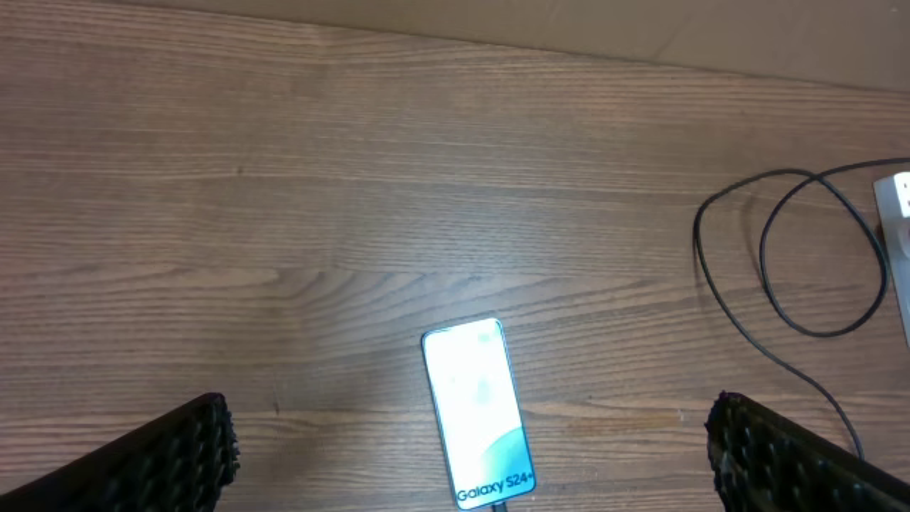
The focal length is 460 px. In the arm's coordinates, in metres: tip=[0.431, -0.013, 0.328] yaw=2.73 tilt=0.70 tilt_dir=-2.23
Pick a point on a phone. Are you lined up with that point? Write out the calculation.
Phone: at (465, 353)
Spot straight below the gripper: (379, 371)
Gap right in the image ≈ 0.077 m
Gap up in the image ≈ 0.017 m
Image right, in the arm's axes = (cos(yaw), sin(yaw)) = (cos(2.73), sin(2.73)) = (-0.916, 0.400)
Image up, in the arm's axes = (-sin(yaw), cos(yaw)) = (-0.400, -0.916)
Move = gap right × image right + gap up × image up = 0.077 × (-0.916, 0.400) + 0.017 × (-0.400, -0.916) = (-0.077, 0.015) m
New position = tip + move = (0.431, -0.013) + (-0.077, 0.015) = (0.354, 0.002) m
Distance to move = √((-0.077)² + 0.015²) = 0.078 m
Lined up (within 0.02 m)? 0.078 ≥ 0.02, so no
